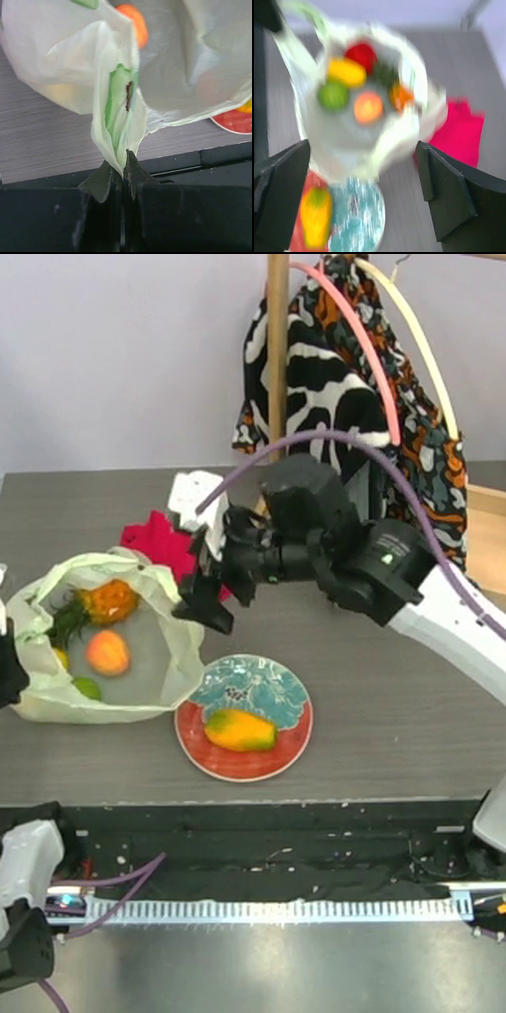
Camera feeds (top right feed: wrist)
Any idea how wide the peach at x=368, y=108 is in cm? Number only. 6.9
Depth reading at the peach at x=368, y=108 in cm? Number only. 49.3
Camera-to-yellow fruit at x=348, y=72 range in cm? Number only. 51.9
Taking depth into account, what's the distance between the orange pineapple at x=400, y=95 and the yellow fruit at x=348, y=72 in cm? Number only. 14.1
